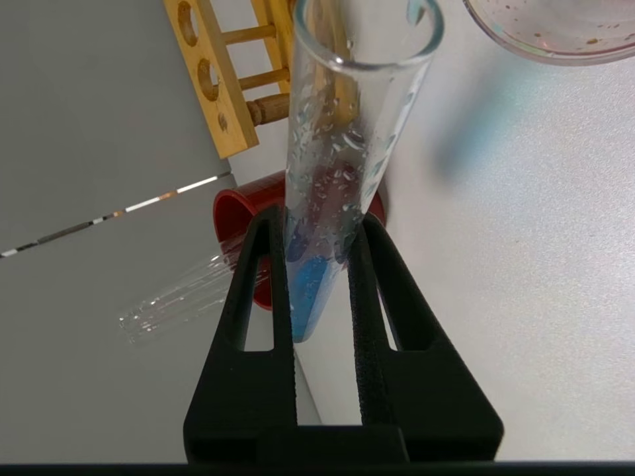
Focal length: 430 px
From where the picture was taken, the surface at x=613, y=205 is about 184 millimeters away.
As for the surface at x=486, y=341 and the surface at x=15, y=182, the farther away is the surface at x=15, y=182.
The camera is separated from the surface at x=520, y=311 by 240 millimeters.
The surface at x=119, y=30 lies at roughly 384 millimeters from the camera.
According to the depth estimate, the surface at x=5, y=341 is 346 millimeters from the camera.
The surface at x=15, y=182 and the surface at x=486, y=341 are 386 millimeters apart.
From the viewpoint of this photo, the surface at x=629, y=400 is 214 millimeters away.
